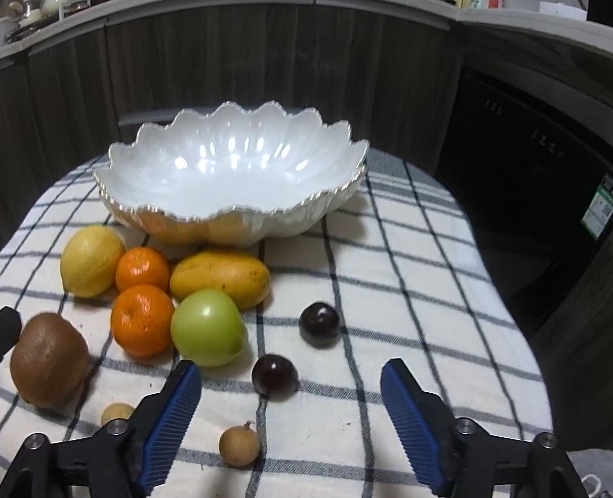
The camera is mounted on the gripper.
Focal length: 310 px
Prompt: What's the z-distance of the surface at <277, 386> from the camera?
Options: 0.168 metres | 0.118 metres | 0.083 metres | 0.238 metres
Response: 0.168 metres

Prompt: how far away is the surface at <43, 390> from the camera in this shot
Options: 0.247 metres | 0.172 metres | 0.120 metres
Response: 0.120 metres

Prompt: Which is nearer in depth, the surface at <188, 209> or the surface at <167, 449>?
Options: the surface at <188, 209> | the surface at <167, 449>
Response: the surface at <167, 449>

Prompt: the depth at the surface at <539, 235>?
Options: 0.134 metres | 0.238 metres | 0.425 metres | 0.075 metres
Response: 0.425 metres

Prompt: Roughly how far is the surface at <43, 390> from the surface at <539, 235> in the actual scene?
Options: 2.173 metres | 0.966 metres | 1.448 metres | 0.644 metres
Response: 0.644 metres

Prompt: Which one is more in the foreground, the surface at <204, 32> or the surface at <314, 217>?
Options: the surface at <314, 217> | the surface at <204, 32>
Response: the surface at <314, 217>

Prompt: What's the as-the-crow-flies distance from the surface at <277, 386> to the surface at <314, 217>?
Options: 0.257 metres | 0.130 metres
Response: 0.130 metres

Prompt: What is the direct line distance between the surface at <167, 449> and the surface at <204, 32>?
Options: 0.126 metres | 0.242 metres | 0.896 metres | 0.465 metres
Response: 0.896 metres

